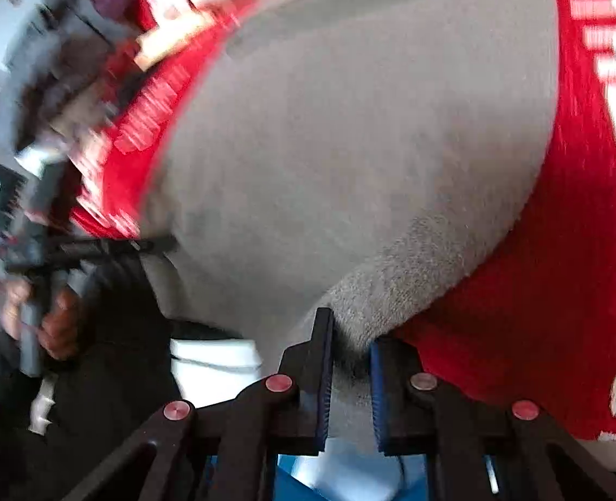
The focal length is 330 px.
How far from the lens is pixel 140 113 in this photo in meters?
0.574

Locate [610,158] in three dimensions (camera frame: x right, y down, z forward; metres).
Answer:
(0.109, -0.032, 0.081)

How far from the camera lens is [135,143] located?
1.707ft

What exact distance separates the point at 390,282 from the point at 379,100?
9.6cm

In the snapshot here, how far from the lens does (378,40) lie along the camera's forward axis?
0.170 metres

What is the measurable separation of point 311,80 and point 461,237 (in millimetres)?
144

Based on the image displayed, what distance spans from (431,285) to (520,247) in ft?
0.123

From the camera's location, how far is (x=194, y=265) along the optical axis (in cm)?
26.8

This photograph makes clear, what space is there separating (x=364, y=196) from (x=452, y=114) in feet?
0.179

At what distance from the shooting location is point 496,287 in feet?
0.361

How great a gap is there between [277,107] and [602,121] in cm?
18.7

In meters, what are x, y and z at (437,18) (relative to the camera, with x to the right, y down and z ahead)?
(0.070, -0.132, 0.146)

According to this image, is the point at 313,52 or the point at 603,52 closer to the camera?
the point at 603,52

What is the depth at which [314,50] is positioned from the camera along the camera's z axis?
20.8 centimetres

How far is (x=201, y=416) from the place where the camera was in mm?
72

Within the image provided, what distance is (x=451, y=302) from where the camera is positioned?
0.119 metres

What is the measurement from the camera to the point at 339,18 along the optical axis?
20.4 cm

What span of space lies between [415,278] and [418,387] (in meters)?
0.052

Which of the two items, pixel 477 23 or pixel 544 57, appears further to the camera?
pixel 477 23

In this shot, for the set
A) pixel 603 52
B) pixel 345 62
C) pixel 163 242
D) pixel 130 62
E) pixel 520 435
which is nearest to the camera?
pixel 520 435

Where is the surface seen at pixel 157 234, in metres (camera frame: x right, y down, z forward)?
(-0.151, -0.014, 0.309)

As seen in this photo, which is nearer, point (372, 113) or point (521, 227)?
point (521, 227)

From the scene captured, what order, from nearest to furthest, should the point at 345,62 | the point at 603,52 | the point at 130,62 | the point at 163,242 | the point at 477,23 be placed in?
the point at 603,52, the point at 477,23, the point at 345,62, the point at 163,242, the point at 130,62
